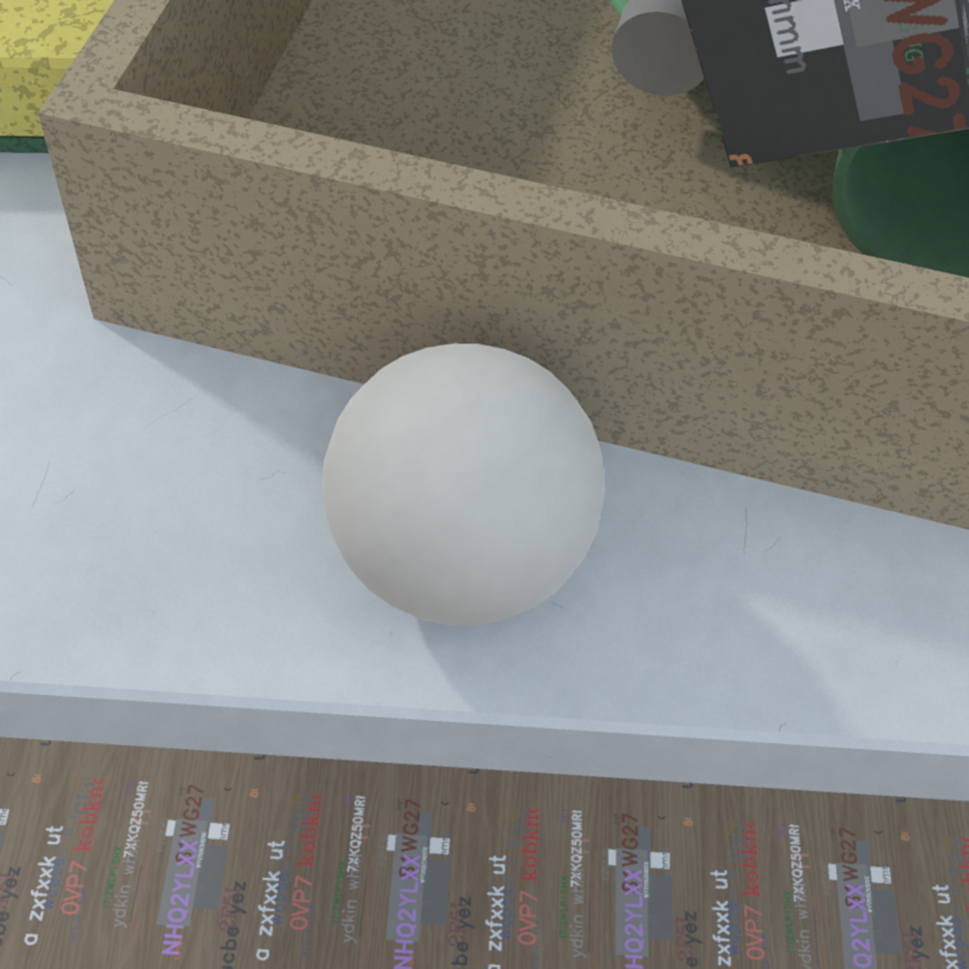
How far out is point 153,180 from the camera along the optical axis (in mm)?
363

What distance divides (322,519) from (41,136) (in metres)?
0.163

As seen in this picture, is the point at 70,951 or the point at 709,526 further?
the point at 70,951

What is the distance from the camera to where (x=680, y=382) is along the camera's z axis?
0.370 meters

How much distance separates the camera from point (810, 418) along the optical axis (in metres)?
0.368

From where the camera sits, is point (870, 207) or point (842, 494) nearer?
point (842, 494)

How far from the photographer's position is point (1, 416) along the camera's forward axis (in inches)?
15.55

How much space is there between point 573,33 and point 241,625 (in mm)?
244

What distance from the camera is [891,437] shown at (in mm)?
365

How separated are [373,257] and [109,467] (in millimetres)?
91

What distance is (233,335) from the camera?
40.5 centimetres

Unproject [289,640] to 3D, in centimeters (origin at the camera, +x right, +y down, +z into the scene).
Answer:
(-4.8, 3.8, 36.0)

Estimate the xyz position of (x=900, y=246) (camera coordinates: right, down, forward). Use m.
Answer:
(0.123, -0.070, 0.434)

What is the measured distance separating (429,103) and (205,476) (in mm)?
156

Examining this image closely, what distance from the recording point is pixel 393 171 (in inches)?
13.68

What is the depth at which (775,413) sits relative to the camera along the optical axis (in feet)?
1.214

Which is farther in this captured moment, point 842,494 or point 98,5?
point 98,5
